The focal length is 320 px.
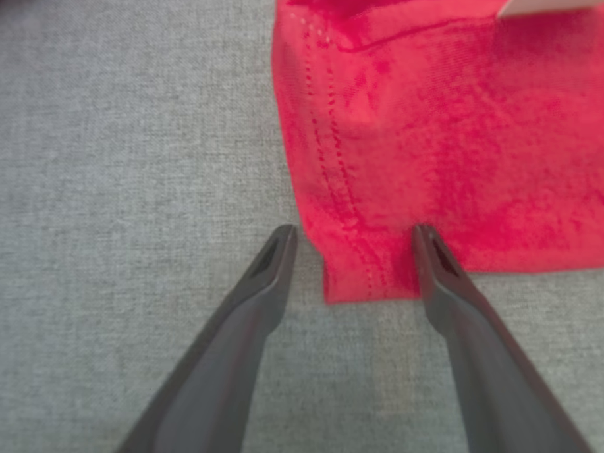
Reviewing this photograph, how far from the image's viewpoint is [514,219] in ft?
0.298

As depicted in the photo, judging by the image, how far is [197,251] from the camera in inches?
4.09

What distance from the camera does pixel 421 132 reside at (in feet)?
0.300

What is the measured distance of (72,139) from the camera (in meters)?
0.116

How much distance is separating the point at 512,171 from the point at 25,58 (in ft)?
0.581

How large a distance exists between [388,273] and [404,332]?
1.8cm

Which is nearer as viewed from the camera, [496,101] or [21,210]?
[496,101]

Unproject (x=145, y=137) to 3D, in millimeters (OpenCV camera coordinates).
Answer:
(-51, -30, 112)

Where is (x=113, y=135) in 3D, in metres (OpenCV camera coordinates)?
(-0.063, -0.031, 0.114)

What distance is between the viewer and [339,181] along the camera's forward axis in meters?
0.095

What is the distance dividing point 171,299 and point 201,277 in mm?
11

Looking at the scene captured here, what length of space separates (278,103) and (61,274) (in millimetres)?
87

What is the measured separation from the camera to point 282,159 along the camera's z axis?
10.4cm

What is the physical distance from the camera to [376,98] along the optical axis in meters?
0.092

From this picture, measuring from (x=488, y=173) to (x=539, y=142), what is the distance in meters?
0.018

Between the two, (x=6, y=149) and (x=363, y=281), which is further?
(x=6, y=149)

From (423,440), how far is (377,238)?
0.197ft

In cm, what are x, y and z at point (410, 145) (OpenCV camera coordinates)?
(3.2, -2.4, 9.2)

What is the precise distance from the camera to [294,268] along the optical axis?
0.325 feet

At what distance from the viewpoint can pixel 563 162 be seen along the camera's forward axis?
0.087m
